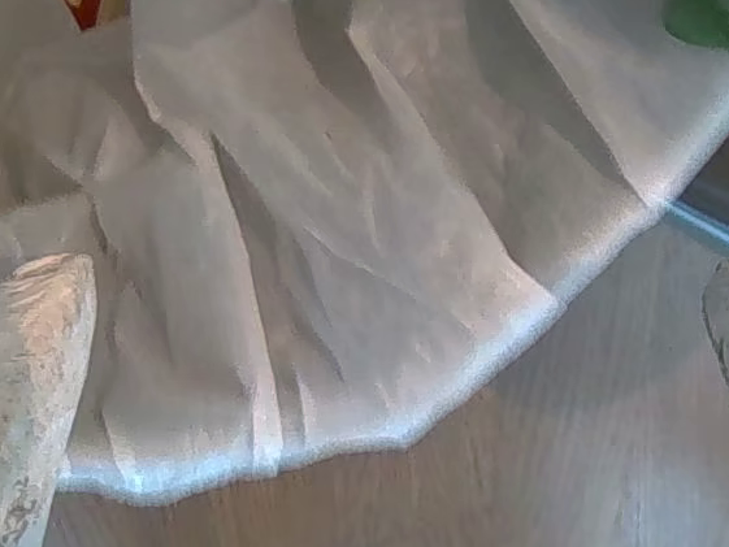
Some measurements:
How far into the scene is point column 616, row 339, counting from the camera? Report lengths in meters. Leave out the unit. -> 0.621
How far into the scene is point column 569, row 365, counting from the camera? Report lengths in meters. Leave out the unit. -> 0.615
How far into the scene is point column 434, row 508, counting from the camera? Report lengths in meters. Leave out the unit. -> 0.640
